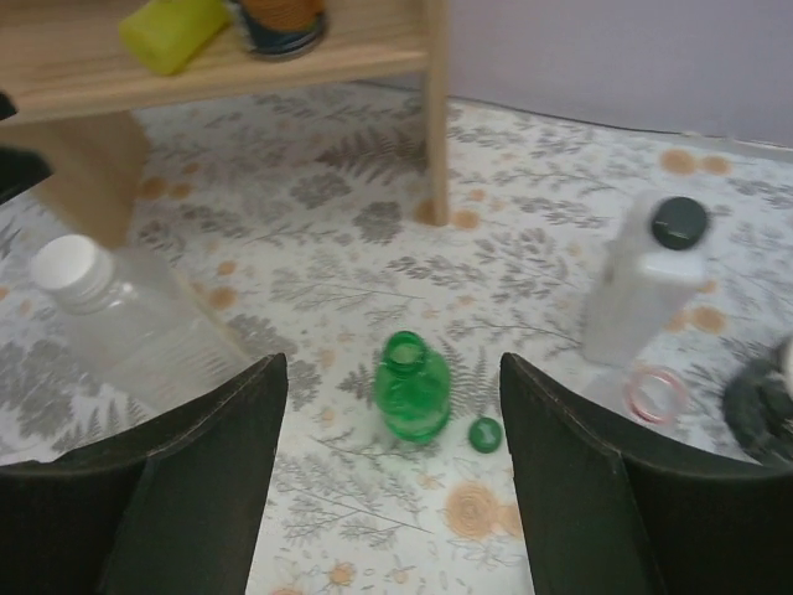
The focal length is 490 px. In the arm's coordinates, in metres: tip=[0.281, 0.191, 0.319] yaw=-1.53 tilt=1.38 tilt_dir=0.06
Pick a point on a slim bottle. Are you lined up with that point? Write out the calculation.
Slim bottle: pixel (411, 383)
Where the gripper would land, going straight down: (433, 499)
Gap right in the picture ~ -0.008 m
Gap up in the picture ~ 0.055 m
Picture right, in the arm's axes = (cos(yaw), sin(yaw)) = (cos(-1.53), sin(-1.53)) = (0.041, -0.999)
Picture up, in the arm's axes = (-sin(yaw), cos(yaw)) = (0.999, 0.041)
Move = gap right * picture right + gap up * picture up = -0.008 * (0.041, -0.999) + 0.055 * (0.999, 0.041) = (0.055, 0.010) m
New position = tip + move = (0.281, 0.191) + (0.055, 0.010) = (0.336, 0.201) m
Length of the move = sqrt(0.055**2 + 0.010**2) = 0.056 m
Lined up (within 0.02 m)? 0.056 >= 0.02, so no
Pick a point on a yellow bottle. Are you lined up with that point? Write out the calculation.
Yellow bottle: pixel (166, 31)
Where the gripper would land, going straight down: (433, 499)
Gap right in the picture ~ -0.175 m
Gap up in the picture ~ 0.286 m
Picture right, in the arm's axes = (cos(yaw), sin(yaw)) = (cos(-1.53), sin(-1.53)) = (0.041, -0.999)
Picture up, in the arm's axes = (-sin(yaw), cos(yaw)) = (0.999, 0.041)
Move = gap right * picture right + gap up * picture up = -0.175 * (0.041, -0.999) + 0.286 * (0.999, 0.041) = (0.279, 0.187) m
New position = tip + move = (0.281, 0.191) + (0.279, 0.187) = (0.560, 0.378) m
Length of the move = sqrt(0.279**2 + 0.187**2) = 0.336 m
Lined up (within 0.02 m)? 0.336 >= 0.02, so no
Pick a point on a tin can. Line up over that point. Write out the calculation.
Tin can: pixel (279, 30)
Where the gripper would land, going straight down: (433, 499)
Gap right in the picture ~ -0.092 m
Gap up in the picture ~ 0.284 m
Picture right, in the arm's axes = (cos(yaw), sin(yaw)) = (cos(-1.53), sin(-1.53)) = (0.041, -0.999)
Picture up, in the arm's axes = (-sin(yaw), cos(yaw)) = (0.999, 0.041)
Move = gap right * picture right + gap up * picture up = -0.092 * (0.041, -0.999) + 0.284 * (0.999, 0.041) = (0.280, 0.104) m
New position = tip + move = (0.281, 0.191) + (0.280, 0.104) = (0.561, 0.295) m
Length of the move = sqrt(0.280**2 + 0.104**2) = 0.299 m
Lined up before moving (within 0.02 m)? 0.299 >= 0.02, so no
